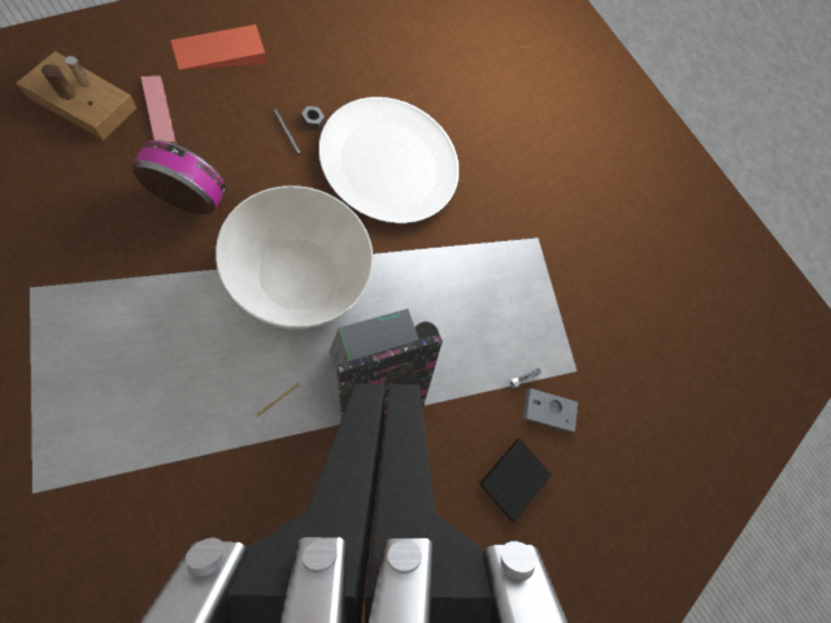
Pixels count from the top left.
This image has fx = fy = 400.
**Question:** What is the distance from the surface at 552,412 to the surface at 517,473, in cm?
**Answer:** 9.5

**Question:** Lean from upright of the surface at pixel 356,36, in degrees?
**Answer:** 90

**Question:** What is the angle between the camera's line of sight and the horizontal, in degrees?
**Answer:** 68

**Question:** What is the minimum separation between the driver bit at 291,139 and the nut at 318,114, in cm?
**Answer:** 2.4

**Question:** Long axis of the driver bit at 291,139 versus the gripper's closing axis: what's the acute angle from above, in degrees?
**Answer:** 59

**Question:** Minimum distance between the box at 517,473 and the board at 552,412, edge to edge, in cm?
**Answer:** 2.7

